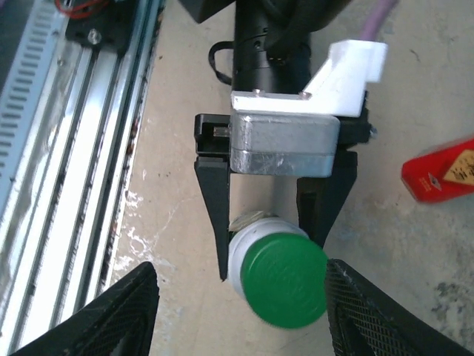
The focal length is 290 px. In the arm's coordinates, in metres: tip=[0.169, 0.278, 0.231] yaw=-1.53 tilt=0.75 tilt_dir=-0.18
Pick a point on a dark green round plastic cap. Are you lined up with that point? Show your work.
Dark green round plastic cap: at (284, 266)
Spot straight below the gripper: (213, 263)
Gap right in the image ≈ 0.022 m
Gap up in the image ≈ 0.001 m
Image right, in the arm's axes = (cos(yaw), sin(yaw)) = (cos(-1.53), sin(-1.53)) = (0.041, -0.999)
Image up, in the arm's axes = (-sin(yaw), cos(yaw)) = (0.999, 0.041)
Move = gap right × image right + gap up × image up = 0.022 × (0.041, -0.999) + 0.001 × (0.999, 0.041) = (0.002, -0.022) m
Target = tip + move = (0.169, 0.278) + (0.002, -0.022) = (0.171, 0.256) m
Length of the move = √(0.002² + (-0.022)²) = 0.022 m
Lined up (within 0.02 m)? 0.022 ≥ 0.02, so no
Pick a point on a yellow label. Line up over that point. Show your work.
Yellow label: at (461, 170)
Spot straight below the gripper: (213, 263)
Gap right in the image ≈ 0.261 m
Gap up in the image ≈ 0.085 m
Image right, in the arm's axes = (cos(yaw), sin(yaw)) = (cos(-1.53), sin(-1.53)) = (0.041, -0.999)
Image up, in the arm's axes = (-sin(yaw), cos(yaw)) = (0.999, 0.041)
Move = gap right × image right + gap up × image up = 0.261 × (0.041, -0.999) + 0.085 × (0.999, 0.041) = (0.096, -0.257) m
Target = tip + move = (0.169, 0.278) + (0.096, -0.257) = (0.265, 0.021) m
Length of the move = √(0.096² + (-0.257)²) = 0.274 m
Lined up before moving (within 0.02 m)? 0.274 ≥ 0.02, so no
